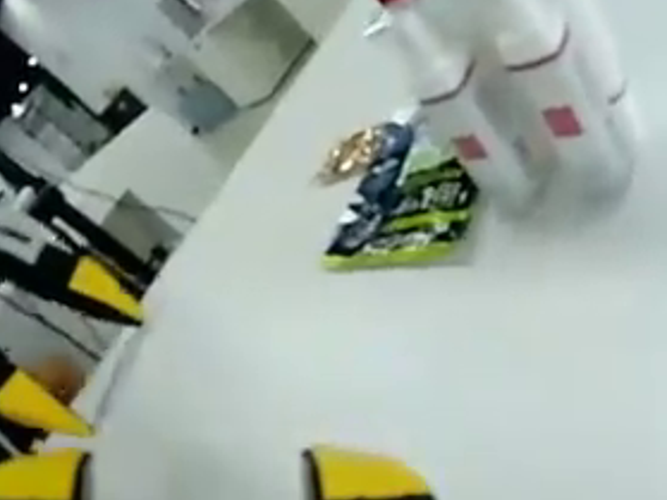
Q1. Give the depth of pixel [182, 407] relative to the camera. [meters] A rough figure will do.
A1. About 0.34 m from the camera.

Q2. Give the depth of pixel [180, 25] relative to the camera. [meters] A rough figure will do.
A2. About 3.60 m from the camera.

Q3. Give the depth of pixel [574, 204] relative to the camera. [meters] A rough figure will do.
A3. About 0.23 m from the camera.

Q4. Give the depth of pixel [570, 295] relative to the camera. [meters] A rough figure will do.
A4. About 0.20 m from the camera.

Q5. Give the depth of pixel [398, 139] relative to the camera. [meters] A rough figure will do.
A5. About 0.39 m from the camera.

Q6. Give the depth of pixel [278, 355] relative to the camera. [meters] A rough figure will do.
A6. About 0.32 m from the camera.

